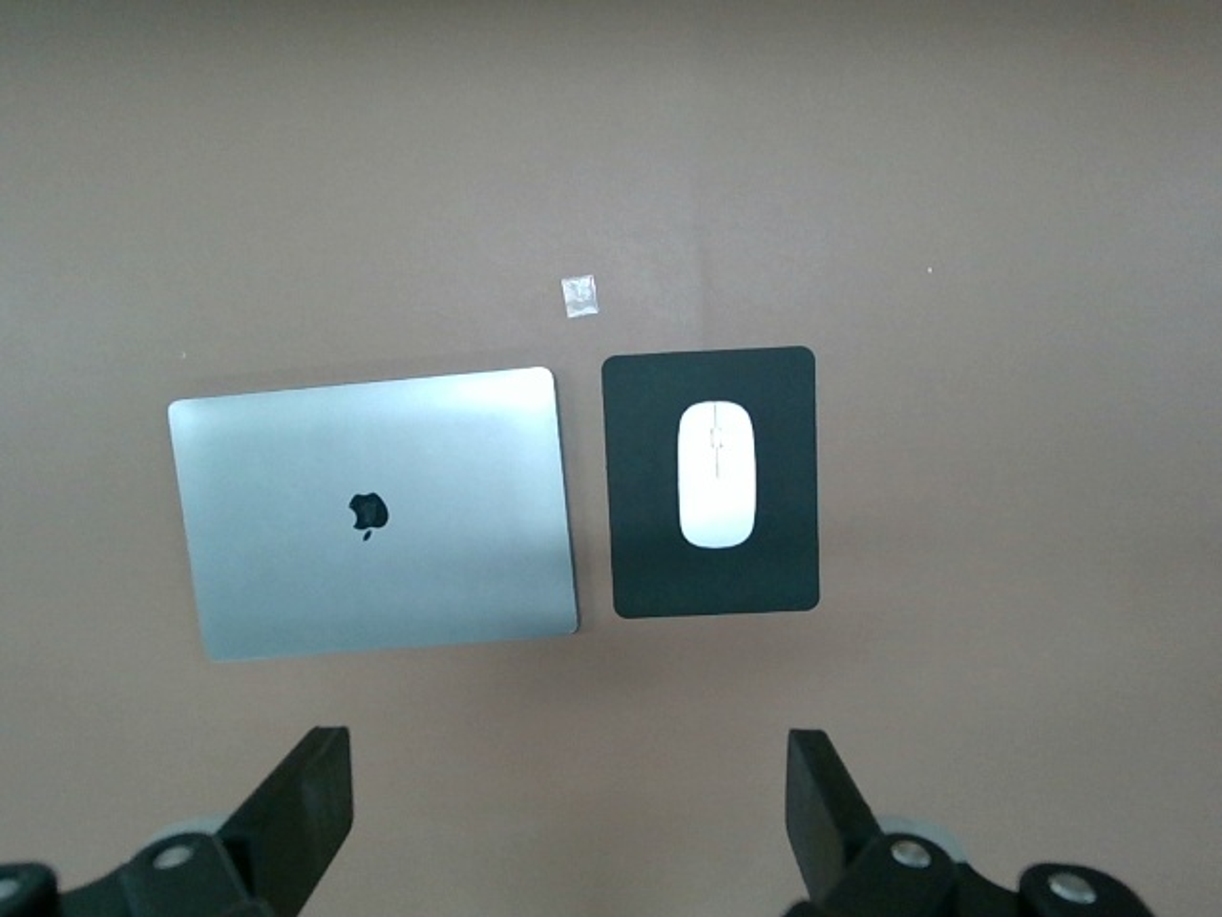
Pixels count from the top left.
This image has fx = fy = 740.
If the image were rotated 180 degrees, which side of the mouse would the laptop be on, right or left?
right
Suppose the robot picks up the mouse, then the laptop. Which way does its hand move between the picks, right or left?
left
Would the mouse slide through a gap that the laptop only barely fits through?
yes
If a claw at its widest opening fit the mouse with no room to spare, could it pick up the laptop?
no
